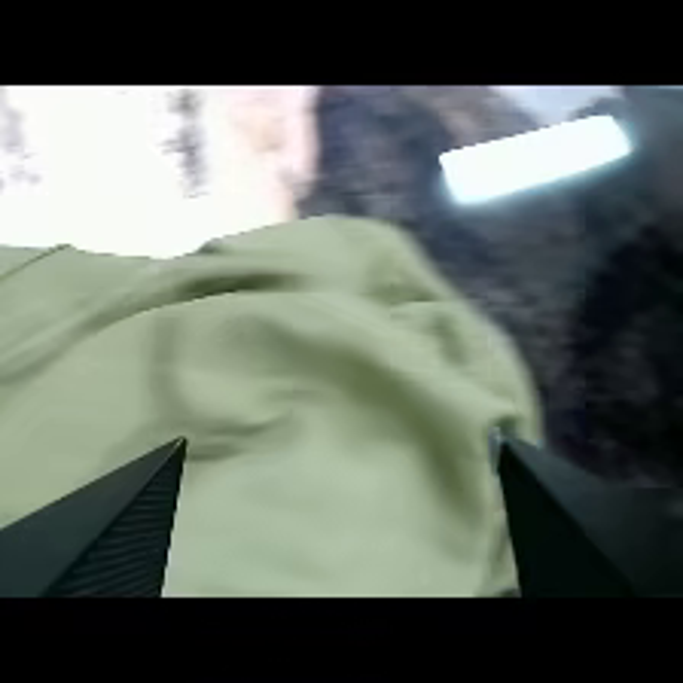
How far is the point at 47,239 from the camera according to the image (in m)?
0.398

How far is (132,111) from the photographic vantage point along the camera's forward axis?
439 mm

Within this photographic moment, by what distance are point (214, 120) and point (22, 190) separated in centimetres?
12.6

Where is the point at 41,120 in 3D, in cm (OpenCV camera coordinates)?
(-15.9, -13.3, 41.8)

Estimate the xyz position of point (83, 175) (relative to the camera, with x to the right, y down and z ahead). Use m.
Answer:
(-0.134, -0.101, 0.418)

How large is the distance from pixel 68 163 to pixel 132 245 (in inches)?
2.40

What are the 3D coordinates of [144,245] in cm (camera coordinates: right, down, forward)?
(-9.9, -6.1, 41.5)

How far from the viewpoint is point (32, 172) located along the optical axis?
40.6 centimetres

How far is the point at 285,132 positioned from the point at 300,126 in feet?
0.043

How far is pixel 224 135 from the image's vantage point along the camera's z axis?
456 mm

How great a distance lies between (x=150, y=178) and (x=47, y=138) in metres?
0.061

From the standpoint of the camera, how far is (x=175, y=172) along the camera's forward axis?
437mm

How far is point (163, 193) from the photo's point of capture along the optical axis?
0.429m

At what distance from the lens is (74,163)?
41.9 cm

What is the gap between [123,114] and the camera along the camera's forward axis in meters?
0.437

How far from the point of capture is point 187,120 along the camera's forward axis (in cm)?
44.9
